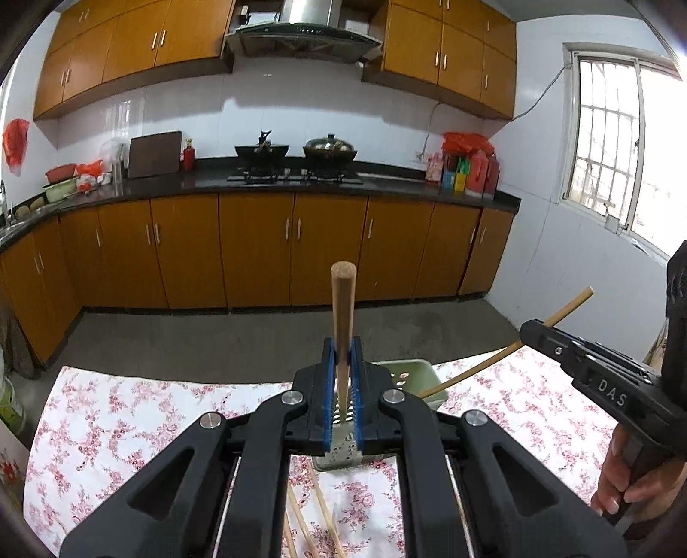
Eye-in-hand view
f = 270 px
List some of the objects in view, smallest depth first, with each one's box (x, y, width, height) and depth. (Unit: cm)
- green plastic basket: [313, 359, 134, 113]; 28.2 cm
- black wok: [235, 131, 54, 37]; 122.4 cm
- dark cutting board: [128, 131, 54, 48]; 128.9 cm
- gas stove: [227, 167, 136, 18]; 130.6 cm
- pot with glass lid: [303, 134, 54, 34]; 133.7 cm
- red bottle: [183, 138, 12, 34]; 137.0 cm
- black wok: [303, 146, 54, 22]; 138.8 cm
- pink plastic jug: [465, 150, 24, 47]; 162.5 cm
- red plastic bag: [442, 132, 53, 23]; 168.2 cm

